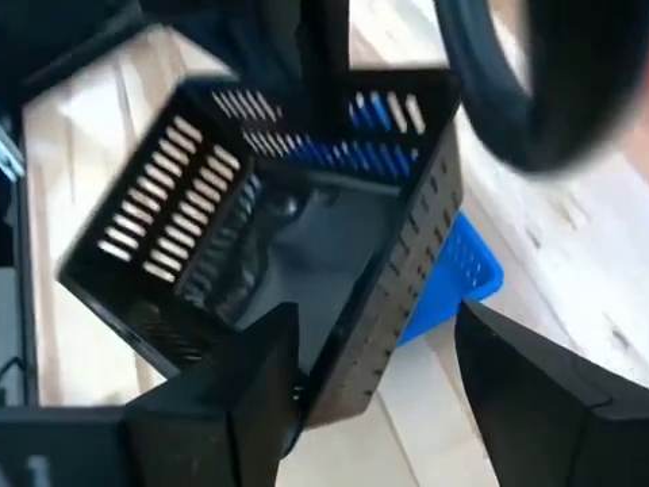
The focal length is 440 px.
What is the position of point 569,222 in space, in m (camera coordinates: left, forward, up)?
(-0.164, 0.287, 0.014)

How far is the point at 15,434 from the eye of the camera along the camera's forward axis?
3.4 centimetres

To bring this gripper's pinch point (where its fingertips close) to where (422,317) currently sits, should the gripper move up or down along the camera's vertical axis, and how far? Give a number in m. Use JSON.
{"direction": "down", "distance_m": 0.029}

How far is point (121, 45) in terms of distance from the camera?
1.802 ft

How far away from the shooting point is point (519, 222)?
0.299 m

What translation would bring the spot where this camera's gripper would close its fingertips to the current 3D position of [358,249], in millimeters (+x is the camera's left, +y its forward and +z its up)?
(-2, 81, 17)

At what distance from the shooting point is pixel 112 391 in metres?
0.360

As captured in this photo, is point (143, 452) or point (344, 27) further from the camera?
point (344, 27)

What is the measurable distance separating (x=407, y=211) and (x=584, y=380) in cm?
7.0

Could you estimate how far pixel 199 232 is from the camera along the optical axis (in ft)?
0.725

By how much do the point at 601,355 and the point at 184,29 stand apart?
274 mm

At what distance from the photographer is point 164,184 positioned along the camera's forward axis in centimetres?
20.3

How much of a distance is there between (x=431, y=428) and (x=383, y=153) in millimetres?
186

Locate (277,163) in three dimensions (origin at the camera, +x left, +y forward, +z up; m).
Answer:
(0.023, 0.219, 0.040)

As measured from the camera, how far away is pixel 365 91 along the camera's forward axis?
150mm

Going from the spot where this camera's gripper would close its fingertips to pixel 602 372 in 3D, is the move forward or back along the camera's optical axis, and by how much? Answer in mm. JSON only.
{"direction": "back", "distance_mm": 42}

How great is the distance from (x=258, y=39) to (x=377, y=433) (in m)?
0.241

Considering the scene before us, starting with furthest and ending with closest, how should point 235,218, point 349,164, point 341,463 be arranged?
point 341,463 → point 235,218 → point 349,164

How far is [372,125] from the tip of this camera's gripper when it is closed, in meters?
0.081

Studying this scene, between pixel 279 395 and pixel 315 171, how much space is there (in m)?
0.140

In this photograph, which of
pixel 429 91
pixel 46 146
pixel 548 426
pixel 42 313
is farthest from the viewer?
pixel 46 146

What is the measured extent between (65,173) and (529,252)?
47.8 cm

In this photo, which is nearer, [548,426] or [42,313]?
[548,426]

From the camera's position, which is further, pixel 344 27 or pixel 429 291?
pixel 429 291

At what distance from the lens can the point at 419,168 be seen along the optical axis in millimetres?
128

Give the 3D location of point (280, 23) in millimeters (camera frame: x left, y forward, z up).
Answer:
(13, 127, 64)

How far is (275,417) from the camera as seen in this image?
7.9 cm
